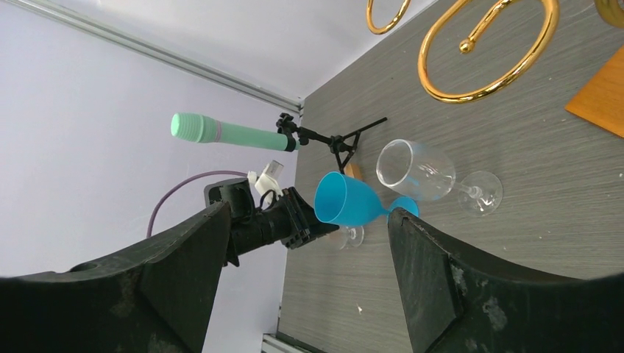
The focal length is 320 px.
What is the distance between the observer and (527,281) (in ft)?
0.198

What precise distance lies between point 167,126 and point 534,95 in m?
0.828

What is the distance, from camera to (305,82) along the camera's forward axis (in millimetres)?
985

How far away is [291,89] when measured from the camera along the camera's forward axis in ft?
3.350

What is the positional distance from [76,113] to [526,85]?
0.922 m

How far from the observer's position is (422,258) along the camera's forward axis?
10.4 centimetres

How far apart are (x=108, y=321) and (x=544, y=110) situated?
50.5cm

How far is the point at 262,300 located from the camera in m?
0.922

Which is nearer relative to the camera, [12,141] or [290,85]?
[12,141]

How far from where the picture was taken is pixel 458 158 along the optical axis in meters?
0.507

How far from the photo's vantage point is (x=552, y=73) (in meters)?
0.417

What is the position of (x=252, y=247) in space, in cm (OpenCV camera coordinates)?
(-9.8, 11.2, 50.8)

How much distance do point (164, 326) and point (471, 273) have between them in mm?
81

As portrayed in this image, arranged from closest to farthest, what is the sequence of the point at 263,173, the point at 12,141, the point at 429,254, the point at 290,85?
the point at 429,254, the point at 263,173, the point at 12,141, the point at 290,85

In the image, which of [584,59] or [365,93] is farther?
[365,93]

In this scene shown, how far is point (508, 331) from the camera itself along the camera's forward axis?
0.060 meters

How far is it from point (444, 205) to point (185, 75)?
0.793 metres

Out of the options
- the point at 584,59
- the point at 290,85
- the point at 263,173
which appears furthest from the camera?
the point at 290,85

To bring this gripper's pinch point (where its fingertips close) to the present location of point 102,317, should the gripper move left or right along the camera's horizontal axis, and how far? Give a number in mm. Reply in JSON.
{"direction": "left", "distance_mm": 38}

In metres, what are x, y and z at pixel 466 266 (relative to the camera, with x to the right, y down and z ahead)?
(0.038, 0.022, 0.078)

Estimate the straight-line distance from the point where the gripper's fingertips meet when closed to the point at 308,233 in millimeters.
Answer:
388

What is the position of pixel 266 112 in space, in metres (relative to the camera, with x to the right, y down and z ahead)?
(-0.159, -0.217, 1.056)

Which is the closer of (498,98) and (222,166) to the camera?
(498,98)

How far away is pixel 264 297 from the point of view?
0.928m

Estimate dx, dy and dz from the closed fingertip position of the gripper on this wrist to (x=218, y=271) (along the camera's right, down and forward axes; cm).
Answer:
(-3.7, 2.3, -1.4)

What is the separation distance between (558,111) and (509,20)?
0.182m

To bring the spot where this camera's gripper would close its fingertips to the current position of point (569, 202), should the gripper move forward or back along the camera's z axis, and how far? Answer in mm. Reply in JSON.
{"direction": "forward", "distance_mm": 218}
